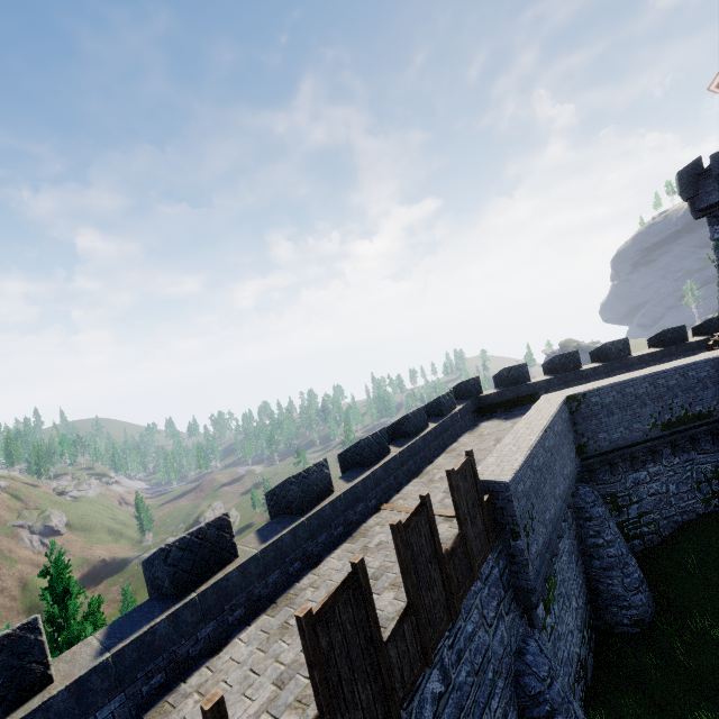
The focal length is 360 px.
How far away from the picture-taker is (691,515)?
15555 mm

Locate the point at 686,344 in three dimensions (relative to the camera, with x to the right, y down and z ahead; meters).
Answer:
(17.79, -0.82, 19.53)

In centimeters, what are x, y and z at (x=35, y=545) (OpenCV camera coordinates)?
(-6514, 3737, 7225)

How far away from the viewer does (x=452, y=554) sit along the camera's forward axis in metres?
6.42

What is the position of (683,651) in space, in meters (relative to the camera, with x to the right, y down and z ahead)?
(10.61, 9.55, 11.77)

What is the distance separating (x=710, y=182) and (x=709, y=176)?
0.35 metres

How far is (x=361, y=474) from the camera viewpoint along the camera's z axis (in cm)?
1059

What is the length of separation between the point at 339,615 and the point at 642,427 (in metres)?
15.8

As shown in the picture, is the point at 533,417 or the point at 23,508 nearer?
the point at 533,417

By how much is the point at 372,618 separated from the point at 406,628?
3.01 feet

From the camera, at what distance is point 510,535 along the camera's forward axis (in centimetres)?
822

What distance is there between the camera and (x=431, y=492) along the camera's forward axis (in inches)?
424

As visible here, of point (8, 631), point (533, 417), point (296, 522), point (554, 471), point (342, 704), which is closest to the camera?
point (342, 704)

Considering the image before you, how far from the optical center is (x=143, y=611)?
6227 millimetres

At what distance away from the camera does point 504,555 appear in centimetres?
838

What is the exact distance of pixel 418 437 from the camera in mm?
13141

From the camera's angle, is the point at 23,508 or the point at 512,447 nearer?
the point at 512,447

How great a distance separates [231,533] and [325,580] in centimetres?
224

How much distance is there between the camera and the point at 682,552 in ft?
47.2

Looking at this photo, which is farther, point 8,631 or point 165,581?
point 165,581

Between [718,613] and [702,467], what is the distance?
19.5 feet

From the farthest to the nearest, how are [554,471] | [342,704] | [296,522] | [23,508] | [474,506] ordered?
[23,508] → [554,471] → [296,522] → [474,506] → [342,704]

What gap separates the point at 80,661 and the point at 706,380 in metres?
21.4
